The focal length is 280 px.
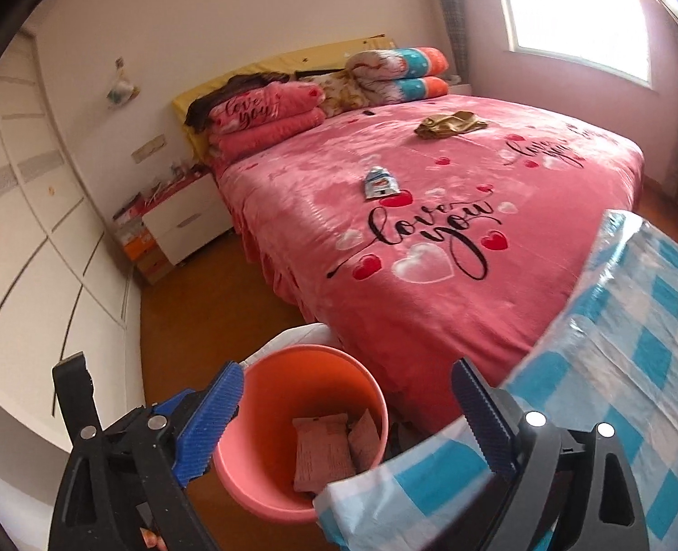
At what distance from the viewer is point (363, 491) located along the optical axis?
0.169 metres

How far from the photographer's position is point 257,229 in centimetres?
89.9

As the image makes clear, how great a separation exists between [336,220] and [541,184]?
0.524 m

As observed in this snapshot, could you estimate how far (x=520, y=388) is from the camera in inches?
6.96

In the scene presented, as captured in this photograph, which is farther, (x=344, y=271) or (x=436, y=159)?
(x=436, y=159)

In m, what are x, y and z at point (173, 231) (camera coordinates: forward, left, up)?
(1.488, 1.012, 0.277)

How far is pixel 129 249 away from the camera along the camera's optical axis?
1.404 metres

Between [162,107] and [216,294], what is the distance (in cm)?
137.2

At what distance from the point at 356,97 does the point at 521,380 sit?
1.933m

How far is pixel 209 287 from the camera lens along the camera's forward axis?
4.619 feet

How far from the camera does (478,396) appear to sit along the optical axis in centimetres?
8.4

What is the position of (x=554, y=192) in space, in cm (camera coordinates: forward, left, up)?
(50.3, -50.9, 20.7)

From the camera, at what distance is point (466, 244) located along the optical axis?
457mm

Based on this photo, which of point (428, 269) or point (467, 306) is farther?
point (428, 269)

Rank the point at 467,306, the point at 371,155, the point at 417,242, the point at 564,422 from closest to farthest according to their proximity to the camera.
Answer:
the point at 564,422 → the point at 467,306 → the point at 417,242 → the point at 371,155

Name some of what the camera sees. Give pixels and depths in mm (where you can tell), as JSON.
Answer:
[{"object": "small blue-and-white packet", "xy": [381, 183], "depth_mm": 696}, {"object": "wide bed", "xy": [439, 222], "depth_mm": 527}, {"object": "white nightstand", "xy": [184, 222], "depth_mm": 1507}, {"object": "crumpled tan wrapper", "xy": [447, 121], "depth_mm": 938}, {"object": "table", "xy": [643, 358]}]

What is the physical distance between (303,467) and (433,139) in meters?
1.047

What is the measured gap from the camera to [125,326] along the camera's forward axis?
1183 mm
